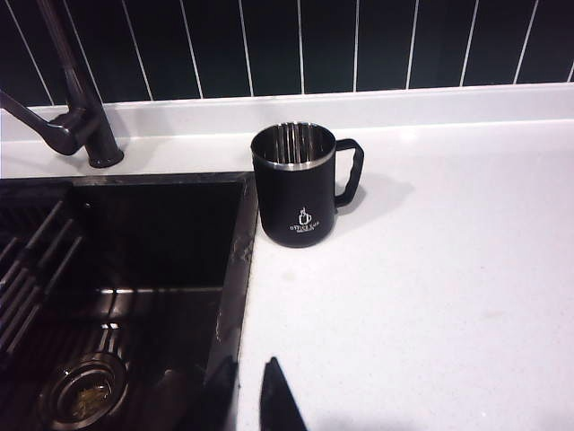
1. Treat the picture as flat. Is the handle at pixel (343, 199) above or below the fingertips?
Above.
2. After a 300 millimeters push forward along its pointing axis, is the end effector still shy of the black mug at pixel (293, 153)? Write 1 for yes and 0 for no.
1
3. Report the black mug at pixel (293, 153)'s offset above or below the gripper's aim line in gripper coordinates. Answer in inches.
Down: 3.7 inches.
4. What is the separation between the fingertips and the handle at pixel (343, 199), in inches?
~14.7 inches.
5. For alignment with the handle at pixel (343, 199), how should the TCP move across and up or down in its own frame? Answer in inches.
Right: 2.4 inches; down: 5.7 inches.
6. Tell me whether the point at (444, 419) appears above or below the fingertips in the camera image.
Below.
